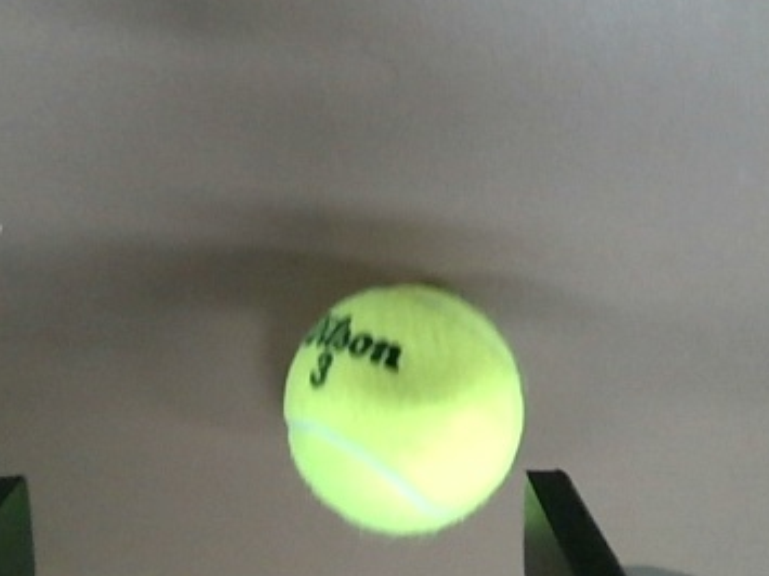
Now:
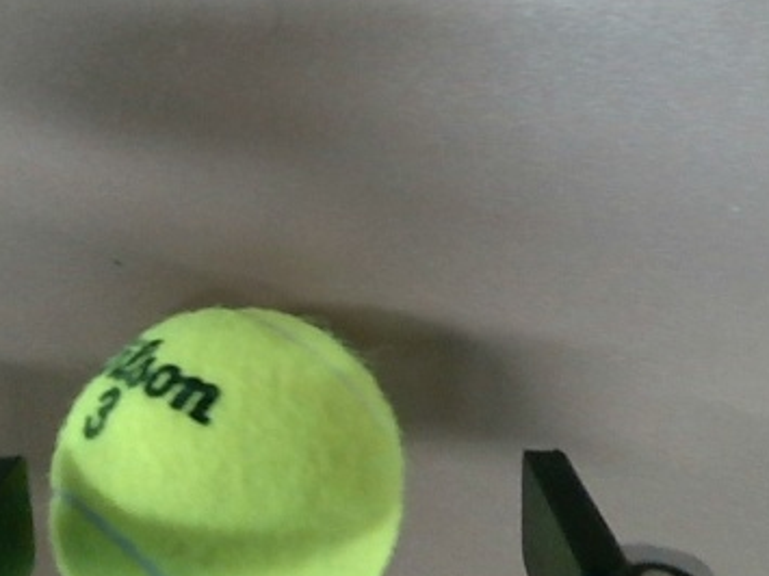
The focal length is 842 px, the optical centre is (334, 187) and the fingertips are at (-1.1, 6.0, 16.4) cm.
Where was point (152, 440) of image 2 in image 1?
[361, 385]
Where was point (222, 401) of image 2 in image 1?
[404, 356]
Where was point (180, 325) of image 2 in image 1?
[362, 304]
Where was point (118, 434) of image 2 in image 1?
[335, 383]
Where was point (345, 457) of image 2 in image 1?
[488, 384]
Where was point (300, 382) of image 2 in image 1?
[452, 337]
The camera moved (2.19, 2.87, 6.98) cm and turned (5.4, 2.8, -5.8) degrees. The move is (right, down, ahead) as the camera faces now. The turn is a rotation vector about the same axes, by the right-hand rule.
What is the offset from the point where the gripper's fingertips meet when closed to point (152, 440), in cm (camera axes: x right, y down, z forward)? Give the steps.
Match in image 1: (361, 385)
Lens distortion: small
With the camera's turn undone = (361, 385) rotated by (-5.4, -2.8, 5.8) degrees = (295, 471)
Shift in x = 295 - 152 = 143 px
Pixels from centre = 295 - 334 = -39 px
Depth = (focal length * move right - pixels from centre * move ahead) / shift = (842 * 2.19 - (-39) * 6.98) / 143 = (1843.98 - (-272.22)) / 143 = 2116.2 / 143 = 14.8 cm
Right of the camera = (x - centre x) * depth / focal length = (152 - 334) * 14.8 / 842 = -3.2 cm
Down from the camera = (y - centre y) * depth / focal length = (440 - 187) * 14.8 / 842 = 4.4 cm
From the fingertips = (right, down, depth) - fingertips = (-3.2, 4.4, 14.8) - (-1.1, 6.0, 16.4) = (-2.1, -1.6, -1.6) cm
Would the fingertips close on that exact spot? maybe
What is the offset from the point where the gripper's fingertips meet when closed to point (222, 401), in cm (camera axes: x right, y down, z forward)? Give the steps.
Match in image 1: (404, 356)
Lens distortion: small
With the camera's turn undone = (404, 356) rotated by (-5.4, -2.8, 5.8) degrees = (342, 444)
Shift in x = 342 - 222 = 120 px
Pixels from centre = 342 - 334 = 8 px
Depth = (focal length * move right - pixels from centre * move ahead) / shift = (842 * 2.19 - 8 * 6.98) / 120 = (1843.98 - 55.84) / 120 = 1788.14 / 120 = 14.9 cm
Right of the camera = (x - centre x) * depth / focal length = (222 - 334) * 14.9 / 842 = -2.0 cm
Down from the camera = (y - centre y) * depth / focal length = (401 - 187) * 14.9 / 842 = 3.8 cm
From the fingertips = (right, down, depth) - fingertips = (-2.0, 3.8, 14.9) - (-1.1, 6.0, 16.4) = (-0.9, -2.2, -1.5) cm
Would the fingertips close on that exact spot? no
